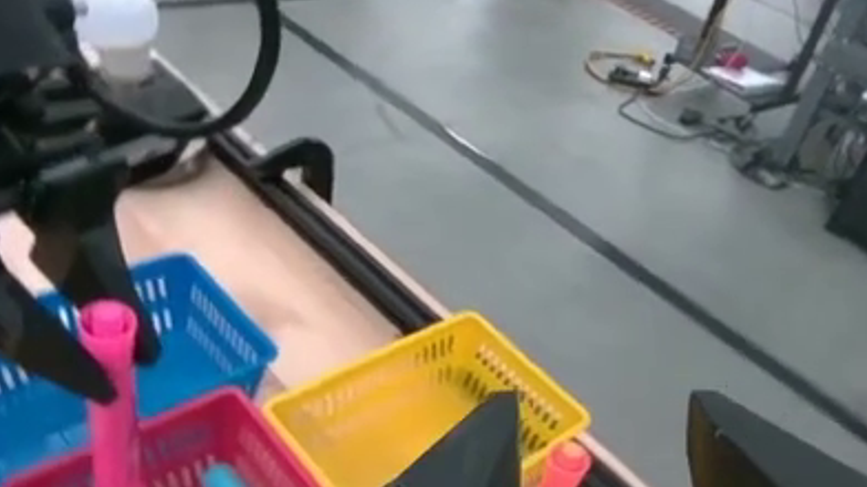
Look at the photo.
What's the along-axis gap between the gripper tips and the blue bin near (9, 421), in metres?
Close to 0.246 m.

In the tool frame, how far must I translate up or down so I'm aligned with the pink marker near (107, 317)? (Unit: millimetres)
Move the gripper 41 mm down.

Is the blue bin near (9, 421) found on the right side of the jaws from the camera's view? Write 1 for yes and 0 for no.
0

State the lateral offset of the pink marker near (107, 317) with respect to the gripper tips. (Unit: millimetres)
Approximately 161 mm left.

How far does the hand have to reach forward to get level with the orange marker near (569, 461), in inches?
It's 6.9 in.

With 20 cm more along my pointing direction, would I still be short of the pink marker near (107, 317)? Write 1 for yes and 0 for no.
0

